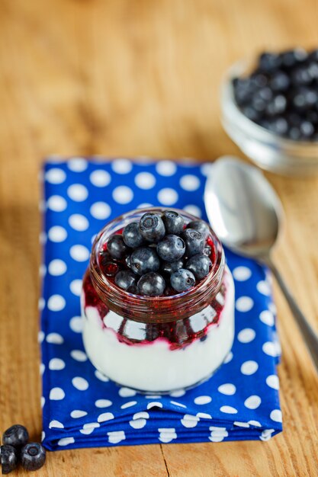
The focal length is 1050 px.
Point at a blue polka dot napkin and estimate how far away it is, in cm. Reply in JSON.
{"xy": [62, 322], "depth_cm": 52.0}
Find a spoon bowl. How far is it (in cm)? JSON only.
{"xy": [242, 207], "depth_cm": 57.4}
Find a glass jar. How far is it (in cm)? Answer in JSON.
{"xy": [157, 322], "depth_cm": 46.5}
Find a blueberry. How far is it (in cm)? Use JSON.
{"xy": [144, 260], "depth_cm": 46.0}
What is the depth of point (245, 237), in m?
0.56
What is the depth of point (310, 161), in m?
0.61
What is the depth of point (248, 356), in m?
0.51
